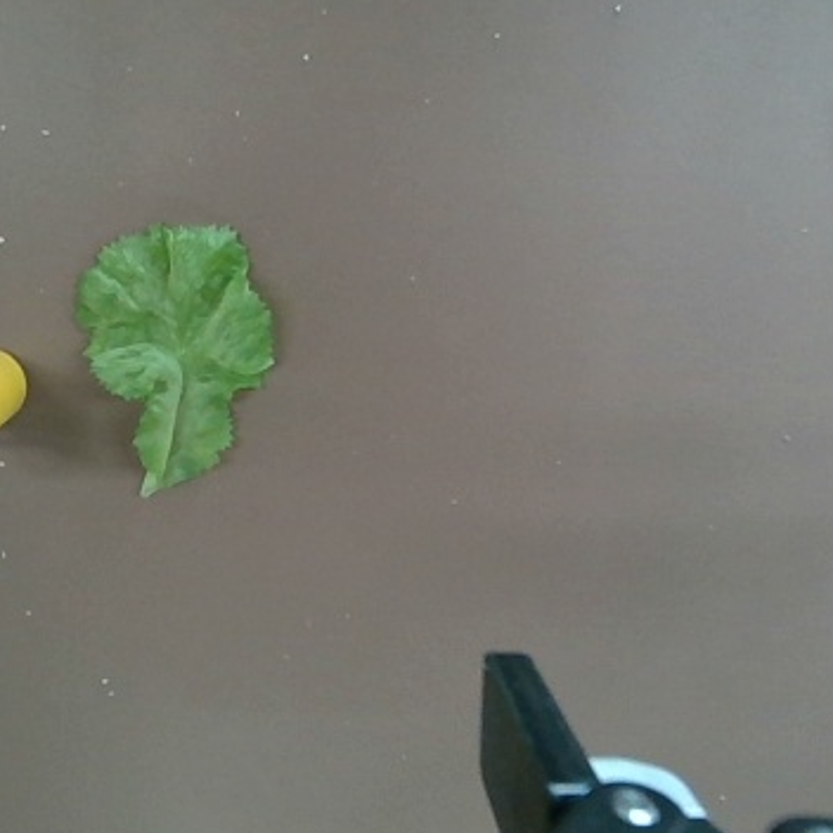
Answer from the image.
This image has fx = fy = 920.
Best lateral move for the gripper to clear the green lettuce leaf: right.
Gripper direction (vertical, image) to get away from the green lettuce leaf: down.
